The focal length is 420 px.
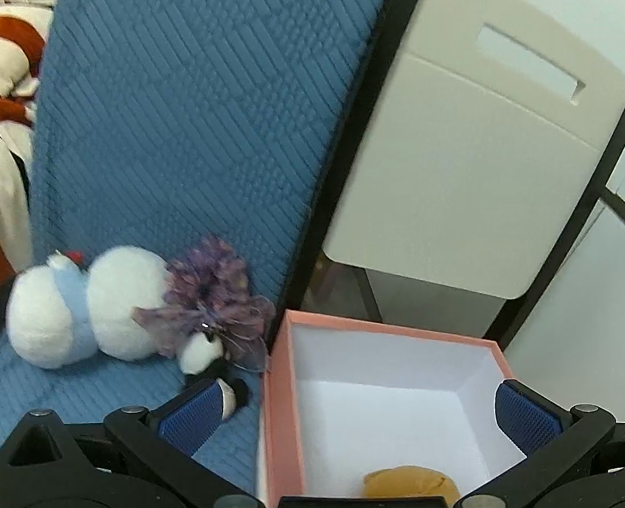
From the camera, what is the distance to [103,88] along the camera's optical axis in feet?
1.352

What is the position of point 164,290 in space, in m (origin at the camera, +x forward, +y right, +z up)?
(0.478, -0.173, -0.040)

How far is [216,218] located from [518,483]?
465 millimetres

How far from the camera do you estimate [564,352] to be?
569 mm

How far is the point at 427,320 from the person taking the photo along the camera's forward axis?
0.970m

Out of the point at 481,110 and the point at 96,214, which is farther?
the point at 96,214

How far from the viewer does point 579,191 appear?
1.519 ft

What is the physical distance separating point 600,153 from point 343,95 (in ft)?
1.076

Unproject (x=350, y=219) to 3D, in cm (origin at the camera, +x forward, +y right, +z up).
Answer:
(46.1, 4.0, 3.7)

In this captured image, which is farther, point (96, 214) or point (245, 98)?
point (96, 214)

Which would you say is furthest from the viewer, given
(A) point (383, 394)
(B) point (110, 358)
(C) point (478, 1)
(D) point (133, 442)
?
(A) point (383, 394)

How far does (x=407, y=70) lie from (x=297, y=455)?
0.366 meters

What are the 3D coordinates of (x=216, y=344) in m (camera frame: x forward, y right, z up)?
(0.480, -0.112, -0.103)

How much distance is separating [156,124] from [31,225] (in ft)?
0.772

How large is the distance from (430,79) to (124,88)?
0.323m

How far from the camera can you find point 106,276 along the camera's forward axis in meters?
0.446

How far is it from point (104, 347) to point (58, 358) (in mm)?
61

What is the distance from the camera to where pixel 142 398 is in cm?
46.8

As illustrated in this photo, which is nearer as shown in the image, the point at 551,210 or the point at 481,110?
the point at 481,110

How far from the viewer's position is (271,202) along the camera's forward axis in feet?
1.567

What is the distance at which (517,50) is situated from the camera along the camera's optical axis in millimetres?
382

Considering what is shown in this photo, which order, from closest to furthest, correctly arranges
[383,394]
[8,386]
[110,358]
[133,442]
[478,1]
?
[133,442] < [478,1] < [8,386] < [110,358] < [383,394]

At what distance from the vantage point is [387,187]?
1.457 feet
